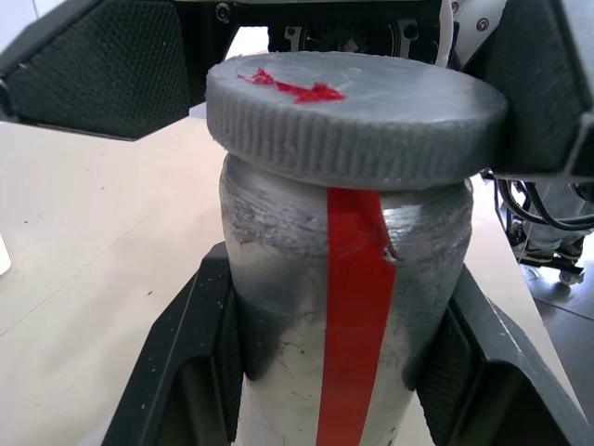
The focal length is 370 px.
Input: The jar at (344, 306) vs pixel (127, 228), which is nearer the lens?
Output: jar at (344, 306)
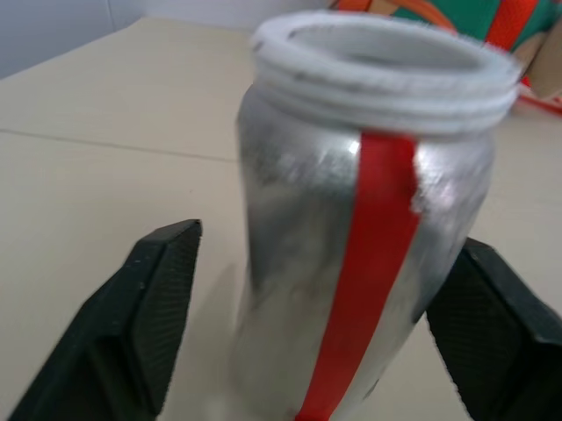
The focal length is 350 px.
Input: The jar at (363, 220) vs pixel (387, 351), which is nearer the lens?
Output: jar at (363, 220)
